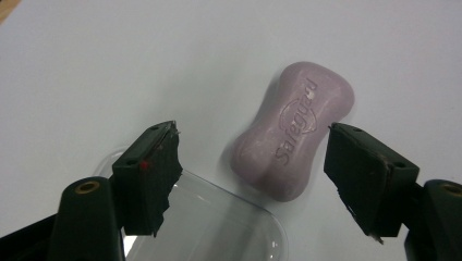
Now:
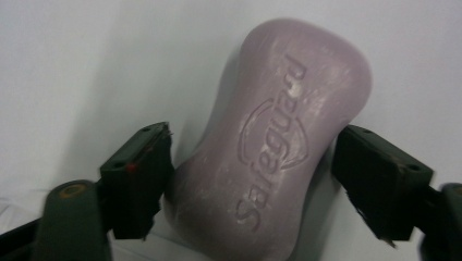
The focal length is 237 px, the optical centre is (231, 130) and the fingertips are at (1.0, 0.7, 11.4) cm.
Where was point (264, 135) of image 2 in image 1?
[293, 116]
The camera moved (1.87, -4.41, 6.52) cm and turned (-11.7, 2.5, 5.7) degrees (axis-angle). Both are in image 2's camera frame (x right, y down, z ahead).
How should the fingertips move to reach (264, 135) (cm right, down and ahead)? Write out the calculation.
Same point in image 1: (293, 116)
Lens distortion: small
Corrected for the turn = (293, 116) rotated by (11.7, -2.5, -5.7) degrees = (280, 61)
Shift in y = 61 - 135 = -74 px
Pixels from centre = 61 - 130 = -69 px
Depth = (focal length * move down - pixels from centre * move ahead) / shift = (237 * (-4.41) - (-69) * 6.52) / (-74) = (-1045.17 - (-449.88)) / (-74) = -595.29 / (-74) = 8.0 cm
Right of the camera = (x - centre x) * depth / focal length = (264 - 231) * 8.0 / 237 = 1.1 cm
Down from the camera = (y - centre y) * depth / focal length = (135 - 130) * 8.0 / 237 = 0.2 cm
Offset = (right, down, depth) - fingertips = (1.1, 0.2, 8.0) - (1.0, 0.7, 11.4) = (0.1, -0.5, -3.4) cm
Is that point where the fingertips would close? maybe
